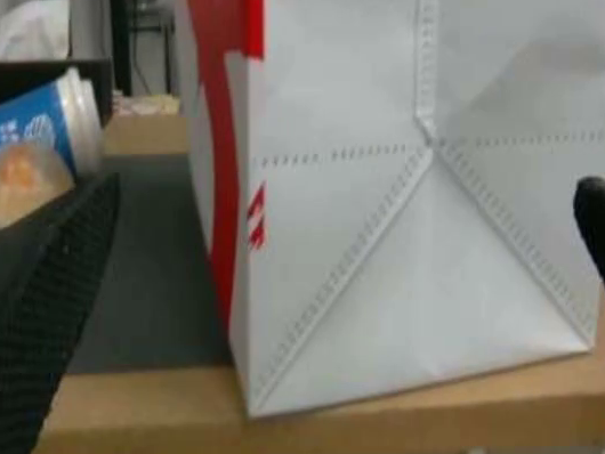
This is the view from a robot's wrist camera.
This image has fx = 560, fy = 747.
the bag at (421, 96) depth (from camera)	0.245 m
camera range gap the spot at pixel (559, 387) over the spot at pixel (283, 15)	0.049 m
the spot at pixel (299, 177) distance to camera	0.230 m
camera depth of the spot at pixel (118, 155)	0.639 m
